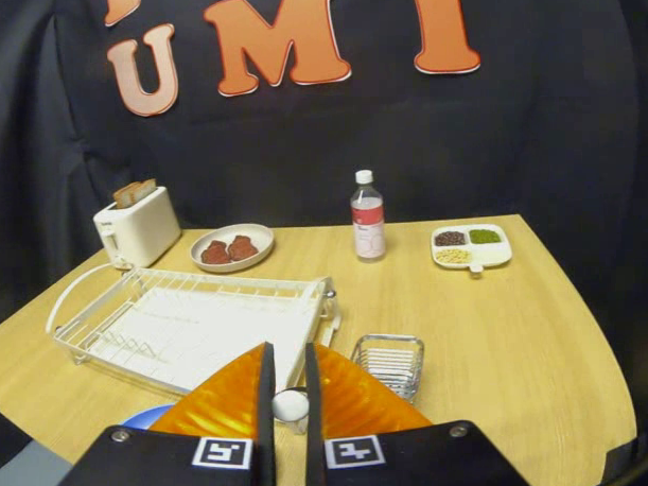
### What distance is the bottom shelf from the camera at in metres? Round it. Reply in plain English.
The camera can't see the bottom shelf from here.

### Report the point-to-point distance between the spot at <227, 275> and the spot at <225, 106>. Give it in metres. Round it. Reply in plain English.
approx 0.49 m

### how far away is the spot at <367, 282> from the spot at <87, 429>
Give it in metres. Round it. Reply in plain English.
They're about 0.52 m apart.

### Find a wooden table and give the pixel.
<510, 337>

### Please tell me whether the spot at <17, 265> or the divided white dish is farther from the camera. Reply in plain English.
The spot at <17, 265>, by depth.

